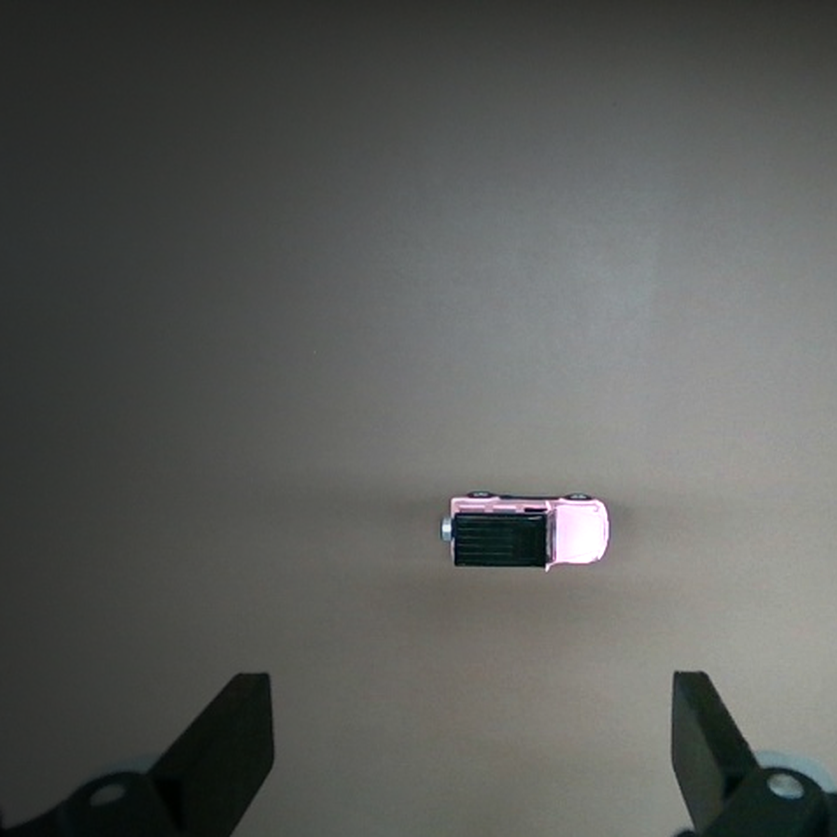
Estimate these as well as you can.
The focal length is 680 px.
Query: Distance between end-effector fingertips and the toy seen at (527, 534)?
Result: 13.8 inches
